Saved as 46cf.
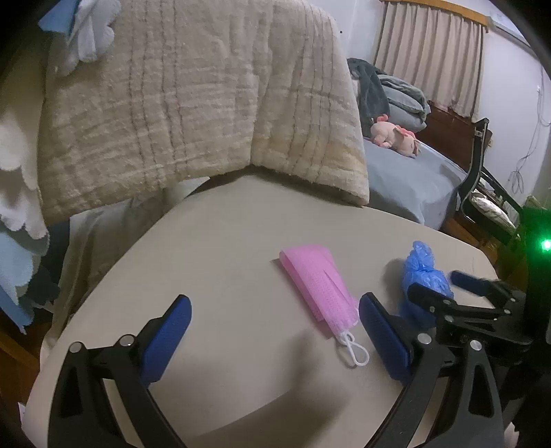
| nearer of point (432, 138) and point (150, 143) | point (150, 143) |
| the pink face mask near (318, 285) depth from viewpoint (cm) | 17 |
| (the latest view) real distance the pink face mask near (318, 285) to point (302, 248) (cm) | 4 |
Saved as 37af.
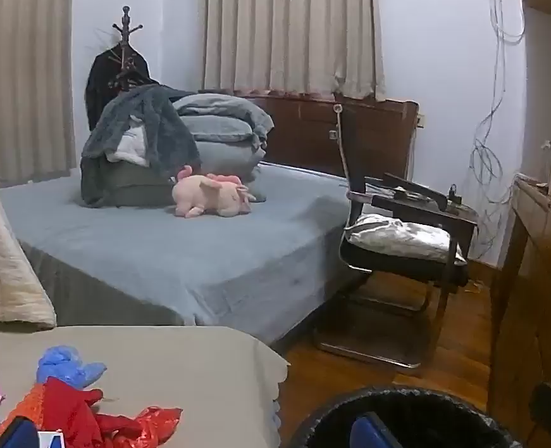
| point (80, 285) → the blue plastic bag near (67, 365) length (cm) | 61 |
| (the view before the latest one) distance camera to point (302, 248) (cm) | 19 |
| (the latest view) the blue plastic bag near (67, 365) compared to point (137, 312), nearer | blue plastic bag near (67, 365) |
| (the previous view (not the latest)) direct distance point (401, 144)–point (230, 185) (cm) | 107 |
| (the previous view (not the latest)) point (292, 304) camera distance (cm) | 17 |
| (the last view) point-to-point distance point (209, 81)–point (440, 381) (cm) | 268 |
